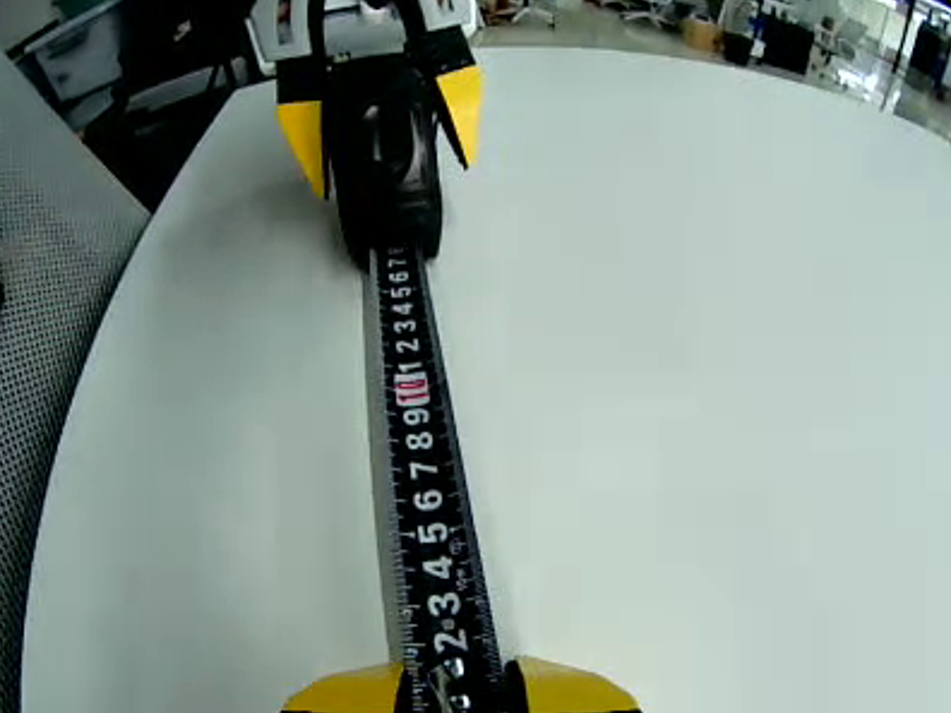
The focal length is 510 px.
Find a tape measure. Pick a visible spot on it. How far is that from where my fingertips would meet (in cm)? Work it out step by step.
Where the fingertips would meet: pixel (460, 659), depth ~ 12.5 cm
Tape measure: pixel (445, 634), depth ~ 11.7 cm
Forward = object depth - fingertip depth = 11.7 - 12.5 = -0.8 cm
Right of the fingertips ~ -0.4 cm
Down from the fingertips ~ -1.1 cm
Distance = sqrt(forward**2 + right**2 + down**2) = sqrt((-0.8)**2 + (-0.4)**2 + (-1.1)**2) = 1.4 cm
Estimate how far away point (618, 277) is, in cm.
21.1
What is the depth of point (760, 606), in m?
0.127
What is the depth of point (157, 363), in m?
0.200
